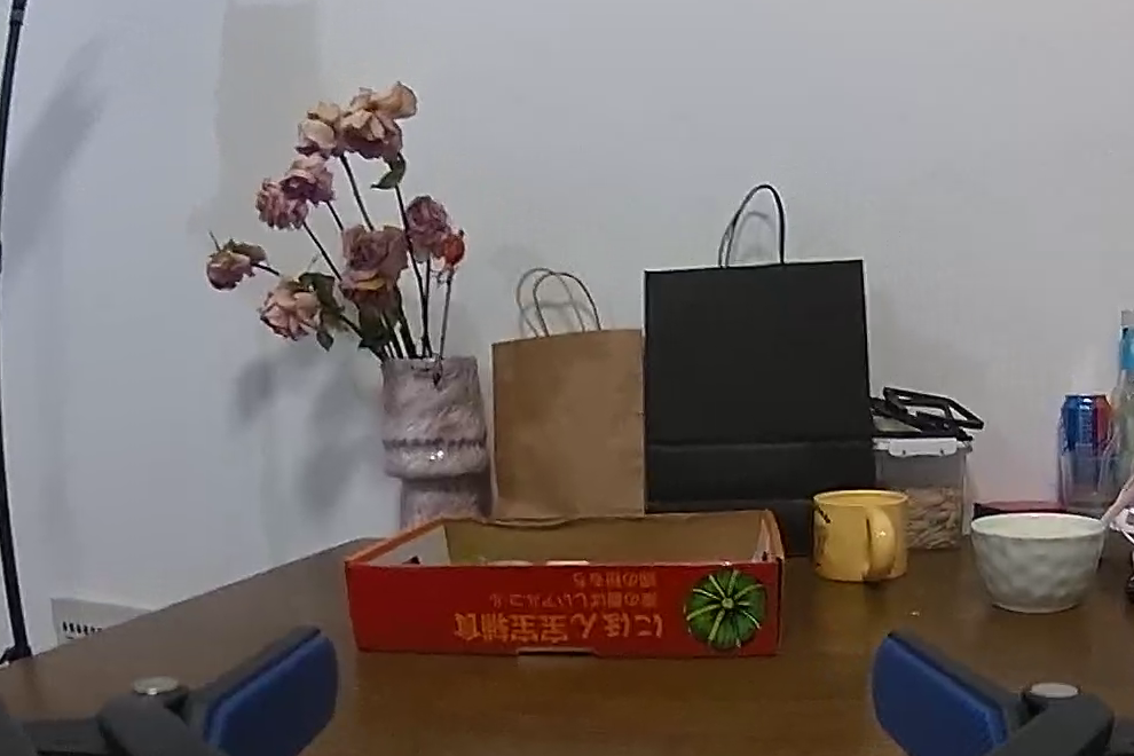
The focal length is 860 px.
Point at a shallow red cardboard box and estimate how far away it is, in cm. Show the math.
Pixel: (567, 596)
Opposite edges: (346, 593), (783, 584)
Span in the image = √((783 - 346)² + (593 - 584)²) = 437 px
Real span ≈ 32.9 cm
Distance = focal length · real span / span in the image = 860 · 32.9 / 437 = 64.7 cm
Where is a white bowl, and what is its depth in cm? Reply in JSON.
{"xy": [1037, 561], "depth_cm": 61.4}
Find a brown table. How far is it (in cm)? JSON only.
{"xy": [607, 733], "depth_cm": 47.1}
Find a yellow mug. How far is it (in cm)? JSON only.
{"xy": [859, 533], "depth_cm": 78.6}
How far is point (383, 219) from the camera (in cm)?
115.4
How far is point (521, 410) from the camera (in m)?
1.078
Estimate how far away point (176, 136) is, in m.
1.249
